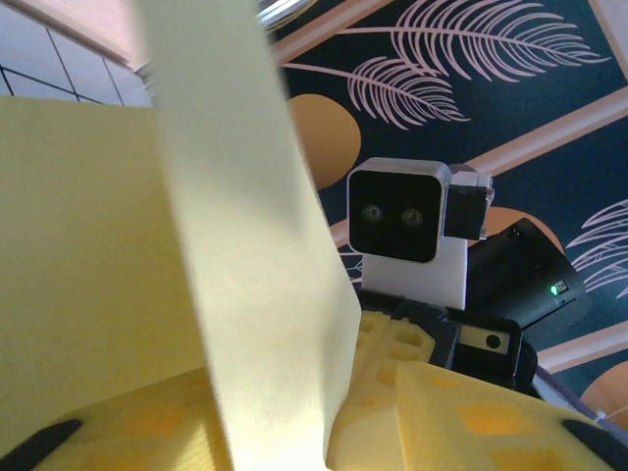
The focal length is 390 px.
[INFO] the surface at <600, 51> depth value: 615 millimetres
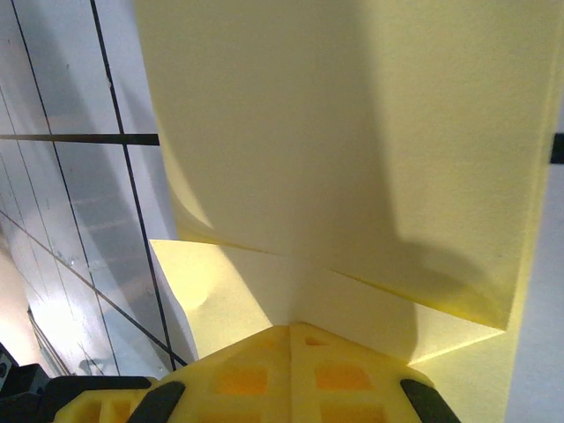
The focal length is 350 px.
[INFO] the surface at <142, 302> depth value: 173 millimetres
